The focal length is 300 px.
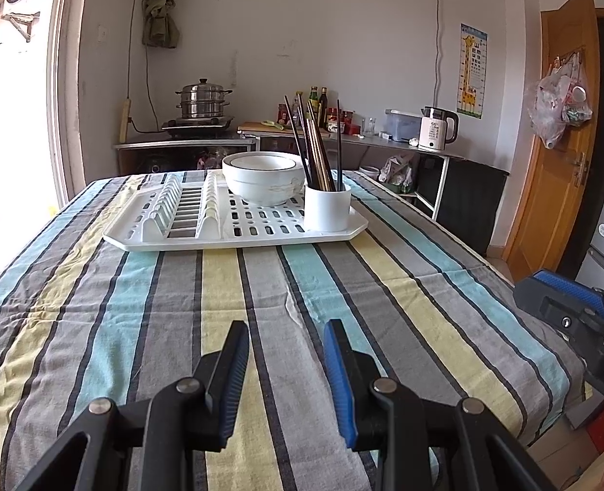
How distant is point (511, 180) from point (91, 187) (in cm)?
234.4

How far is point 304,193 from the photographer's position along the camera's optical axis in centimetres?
59.5

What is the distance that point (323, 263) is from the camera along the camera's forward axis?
0.371 m

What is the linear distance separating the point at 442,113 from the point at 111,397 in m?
1.655

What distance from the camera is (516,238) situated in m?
1.823

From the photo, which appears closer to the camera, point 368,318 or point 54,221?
point 368,318

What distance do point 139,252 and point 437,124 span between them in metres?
1.486

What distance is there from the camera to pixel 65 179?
99.0cm

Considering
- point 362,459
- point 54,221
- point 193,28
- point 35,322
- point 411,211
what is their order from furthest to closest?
1. point 193,28
2. point 411,211
3. point 54,221
4. point 35,322
5. point 362,459

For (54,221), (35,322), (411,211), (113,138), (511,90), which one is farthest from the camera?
(511,90)

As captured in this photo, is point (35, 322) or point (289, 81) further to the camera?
point (289, 81)

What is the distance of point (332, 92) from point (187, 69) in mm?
903

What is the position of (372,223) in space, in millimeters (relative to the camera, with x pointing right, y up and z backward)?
(123, 39, -509)

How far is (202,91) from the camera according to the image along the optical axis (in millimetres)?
1325

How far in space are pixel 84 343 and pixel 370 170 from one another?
70.13 inches

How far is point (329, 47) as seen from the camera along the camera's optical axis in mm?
1523

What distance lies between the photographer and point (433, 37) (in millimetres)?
1477

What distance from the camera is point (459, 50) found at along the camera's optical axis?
4.961 ft

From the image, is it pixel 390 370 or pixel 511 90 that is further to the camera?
pixel 511 90

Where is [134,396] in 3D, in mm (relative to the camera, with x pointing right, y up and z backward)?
(-121, -111, -174)

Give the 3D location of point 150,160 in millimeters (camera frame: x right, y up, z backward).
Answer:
(-816, 471, -1432)

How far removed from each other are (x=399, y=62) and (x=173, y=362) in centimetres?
198.8

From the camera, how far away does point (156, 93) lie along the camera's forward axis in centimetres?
154.1
